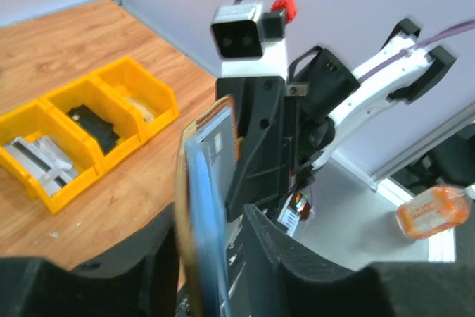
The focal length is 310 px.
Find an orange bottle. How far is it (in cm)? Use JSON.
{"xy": [436, 211], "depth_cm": 75.6}
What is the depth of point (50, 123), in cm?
56.3
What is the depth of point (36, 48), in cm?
72.4
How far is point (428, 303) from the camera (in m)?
0.031
